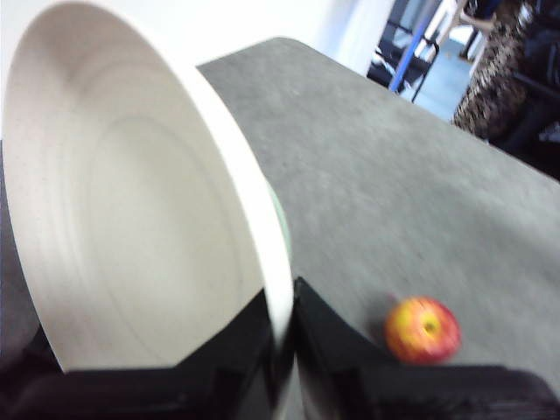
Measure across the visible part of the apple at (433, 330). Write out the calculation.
True size ≈ 7.4 cm
Endpoints: (385, 330), (459, 330)
Size in the image = 459 - 385 = 74 px
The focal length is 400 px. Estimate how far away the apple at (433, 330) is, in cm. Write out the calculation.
Distance = focal length × true size / size in the image = 400 × 7.4 / 74 = 40.0 cm
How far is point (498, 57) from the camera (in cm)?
134.6
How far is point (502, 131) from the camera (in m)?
1.412
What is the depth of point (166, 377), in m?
0.056
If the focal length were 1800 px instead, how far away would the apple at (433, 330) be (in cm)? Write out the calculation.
Distance = focal length × true size / size in the image = 1800 × 7.4 / 74 = 180.0 cm
